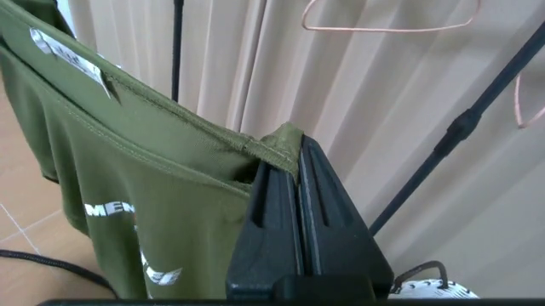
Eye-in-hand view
depth from camera for point 259,69
Answer in millimeters. Tell me briefly.
It's about 910 mm away.
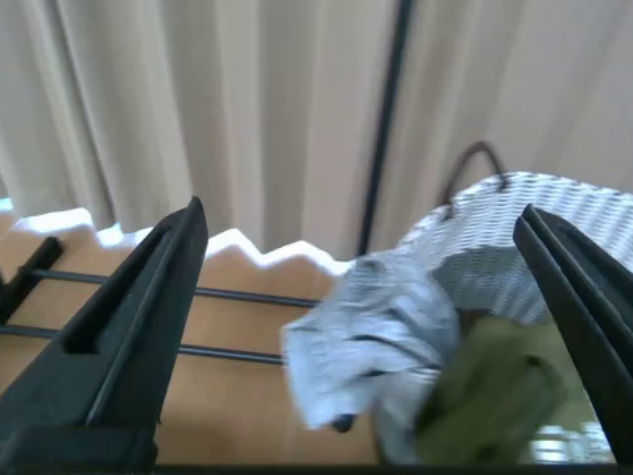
depth from camera for point 567,170
Answer in millimeters. Tell me briefly.
It's about 951 mm away.
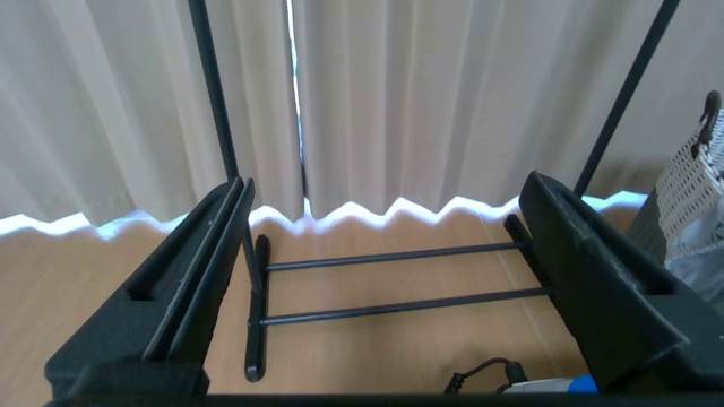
depth from camera for point 109,170
Answer in millimeters. Tell me briefly.
It's about 992 mm away.
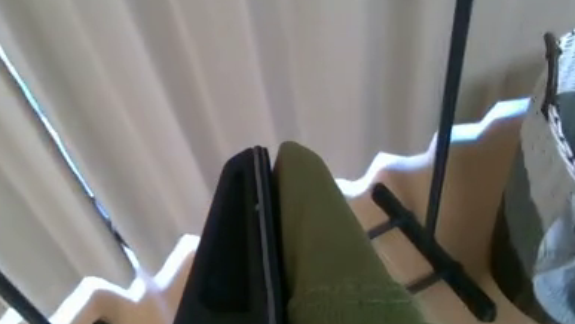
depth from camera for point 113,251
Answer in millimeters. Tell me briefly.
It's about 1026 mm away.
